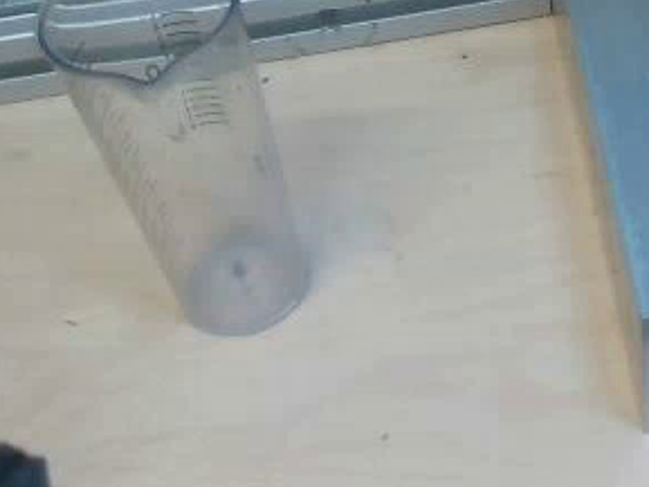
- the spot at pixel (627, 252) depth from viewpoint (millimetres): 340
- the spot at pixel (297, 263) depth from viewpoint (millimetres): 417
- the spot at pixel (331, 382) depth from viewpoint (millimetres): 397
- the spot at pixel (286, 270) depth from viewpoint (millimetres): 411
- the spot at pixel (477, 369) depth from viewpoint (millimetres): 391
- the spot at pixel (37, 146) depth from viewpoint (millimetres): 494
